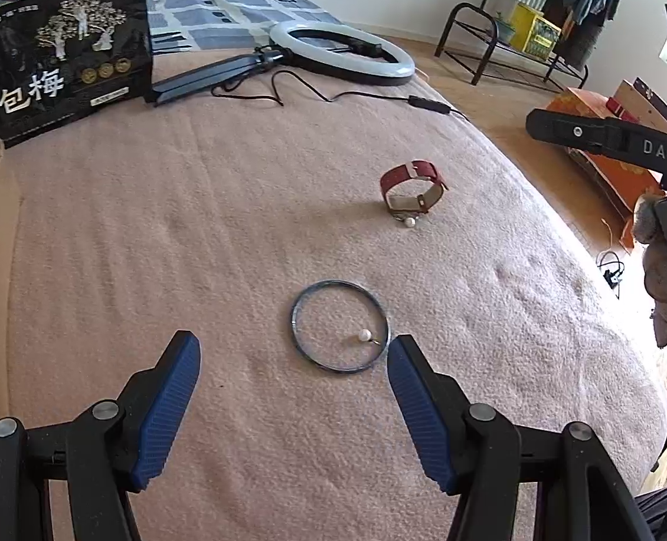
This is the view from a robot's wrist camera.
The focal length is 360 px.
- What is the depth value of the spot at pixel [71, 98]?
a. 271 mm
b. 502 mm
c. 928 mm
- a
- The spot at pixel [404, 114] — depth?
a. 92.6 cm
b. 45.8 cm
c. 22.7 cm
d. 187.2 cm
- b
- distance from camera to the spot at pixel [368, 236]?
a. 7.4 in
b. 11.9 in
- b
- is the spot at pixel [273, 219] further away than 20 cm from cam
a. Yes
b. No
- a
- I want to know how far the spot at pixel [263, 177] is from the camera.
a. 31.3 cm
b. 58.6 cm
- a
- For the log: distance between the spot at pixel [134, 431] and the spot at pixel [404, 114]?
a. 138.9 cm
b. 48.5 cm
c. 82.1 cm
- b
